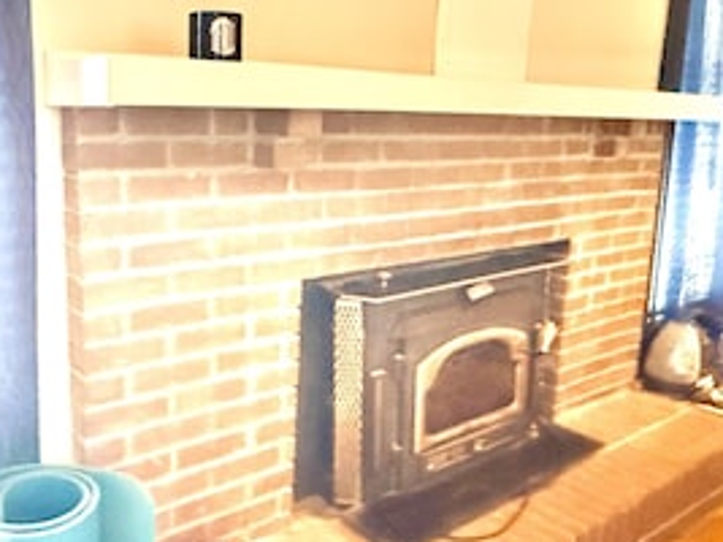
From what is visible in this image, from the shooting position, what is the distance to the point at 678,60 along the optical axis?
2.52m

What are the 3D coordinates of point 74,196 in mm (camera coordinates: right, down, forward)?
(-546, -141, 1178)

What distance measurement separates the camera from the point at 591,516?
5.99 feet

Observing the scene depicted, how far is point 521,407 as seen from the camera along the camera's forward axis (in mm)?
2080

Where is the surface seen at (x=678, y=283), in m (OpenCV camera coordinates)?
(1.20, 0.03, 2.89)

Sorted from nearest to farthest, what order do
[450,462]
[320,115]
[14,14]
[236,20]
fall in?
[14,14] < [236,20] < [320,115] < [450,462]

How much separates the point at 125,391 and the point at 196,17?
0.73 meters

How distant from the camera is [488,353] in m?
1.96

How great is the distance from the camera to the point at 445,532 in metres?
1.67

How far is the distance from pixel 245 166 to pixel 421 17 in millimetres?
655

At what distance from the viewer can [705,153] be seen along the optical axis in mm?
2803

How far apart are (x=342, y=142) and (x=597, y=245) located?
1195 millimetres

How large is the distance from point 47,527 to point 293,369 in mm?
705

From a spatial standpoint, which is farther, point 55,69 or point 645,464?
point 645,464

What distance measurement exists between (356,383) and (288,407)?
0.17 meters

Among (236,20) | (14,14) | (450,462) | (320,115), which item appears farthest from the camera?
(450,462)

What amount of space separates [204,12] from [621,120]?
1.62m

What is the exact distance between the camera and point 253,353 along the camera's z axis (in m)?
1.49

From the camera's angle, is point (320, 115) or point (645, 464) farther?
point (645, 464)

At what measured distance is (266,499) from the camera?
160 cm

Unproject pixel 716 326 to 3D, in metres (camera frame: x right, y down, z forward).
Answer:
(1.32, 0.20, 2.86)

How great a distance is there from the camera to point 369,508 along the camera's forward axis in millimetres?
1698

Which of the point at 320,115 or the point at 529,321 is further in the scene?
the point at 529,321
